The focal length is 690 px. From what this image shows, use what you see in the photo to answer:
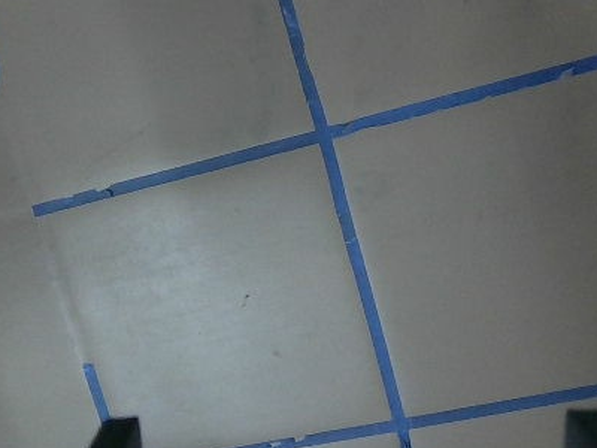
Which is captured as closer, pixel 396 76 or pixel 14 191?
pixel 396 76

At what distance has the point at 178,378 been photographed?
23.14 inches

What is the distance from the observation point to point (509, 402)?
0.55 meters

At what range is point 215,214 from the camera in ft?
1.80

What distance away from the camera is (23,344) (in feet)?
1.98

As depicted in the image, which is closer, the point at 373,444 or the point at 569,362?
the point at 569,362

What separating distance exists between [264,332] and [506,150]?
236 mm

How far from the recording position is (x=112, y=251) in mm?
571

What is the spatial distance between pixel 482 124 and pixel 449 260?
10.5 cm

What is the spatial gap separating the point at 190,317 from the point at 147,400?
0.09 metres

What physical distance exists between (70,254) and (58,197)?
4.8 cm

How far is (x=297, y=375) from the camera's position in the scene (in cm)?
57.0

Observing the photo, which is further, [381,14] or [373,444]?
[373,444]

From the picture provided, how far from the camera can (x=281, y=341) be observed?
1.854 feet

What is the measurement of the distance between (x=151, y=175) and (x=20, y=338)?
0.626ft

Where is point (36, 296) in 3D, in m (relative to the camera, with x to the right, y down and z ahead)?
(-0.221, 0.061, 0.592)

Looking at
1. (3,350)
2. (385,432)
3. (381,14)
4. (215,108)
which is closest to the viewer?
(381,14)

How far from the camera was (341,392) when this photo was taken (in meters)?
0.57

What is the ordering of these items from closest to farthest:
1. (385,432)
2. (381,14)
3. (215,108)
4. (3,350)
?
(381,14) < (215,108) < (385,432) < (3,350)

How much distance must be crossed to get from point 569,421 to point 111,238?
47.2cm

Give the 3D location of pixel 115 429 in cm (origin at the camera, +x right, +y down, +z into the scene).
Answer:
(-3.6, 4.1, 14.1)

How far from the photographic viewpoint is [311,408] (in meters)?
0.57

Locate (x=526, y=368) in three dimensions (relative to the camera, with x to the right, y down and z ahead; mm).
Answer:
(173, 109, 538)
